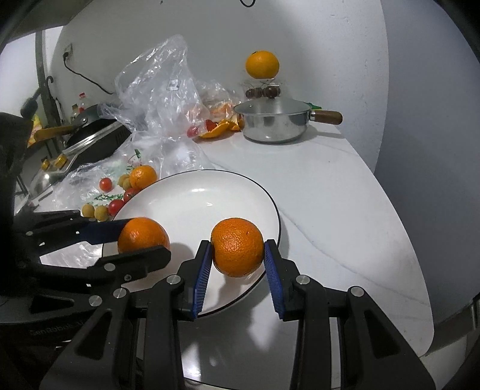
How far is the tomato located at (115,205) away from the white plate located at (187,202)? Round it. Answer in a sentence.

The 3D distance between the tomato located at (115,205) and the white plate located at (187,202) comes to 4 in.

0.6 in of clearance, enough for the orange located at (237,241)? Yes or no?

no

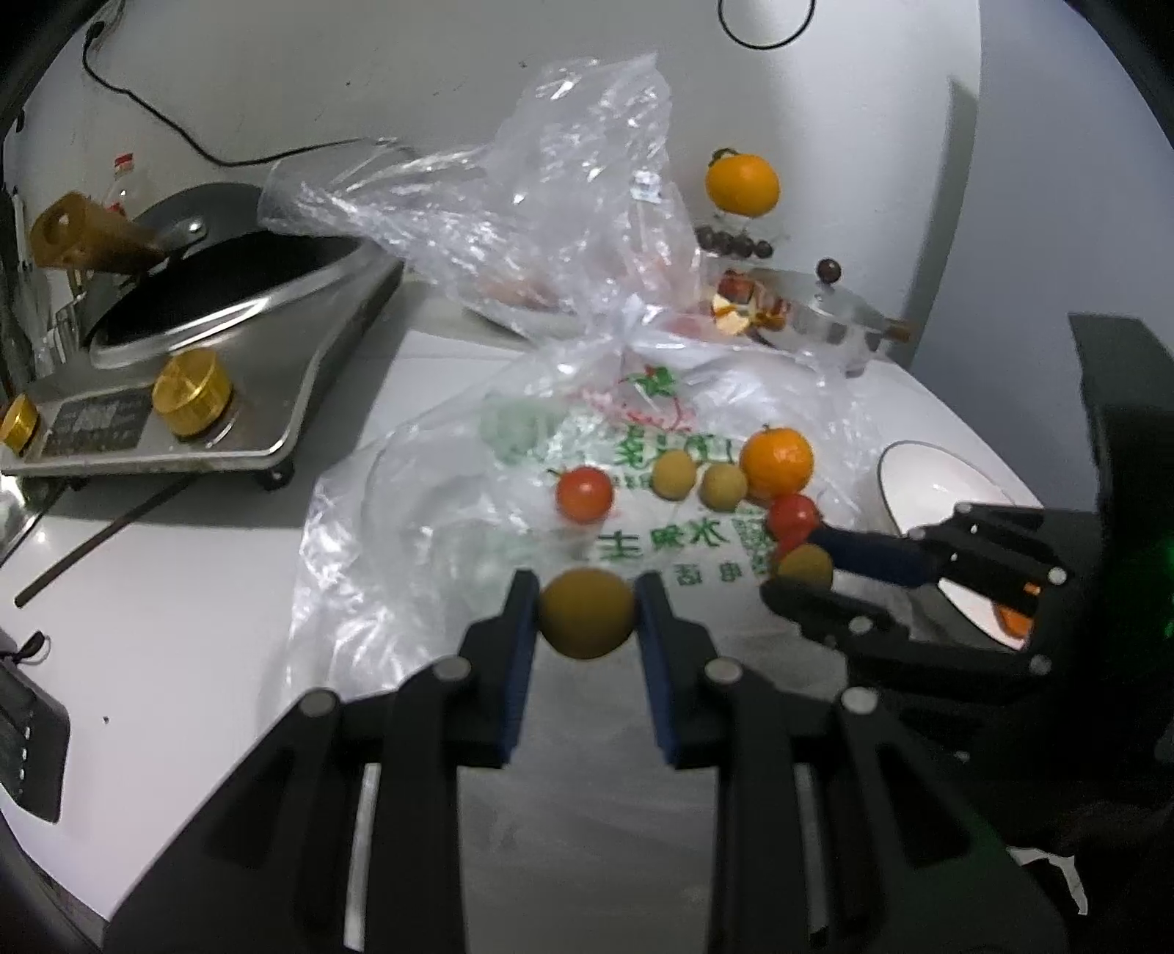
How far is the red tomato located at (585,494) away from the orange located at (776,461)? Round it. Answer in a sentence.

The 3D distance between the red tomato located at (585,494) and the orange located at (776,461) comes to 4 in.

2.1 in of clearance, enough for the red tomato located at (585,494)? Yes or no?

yes

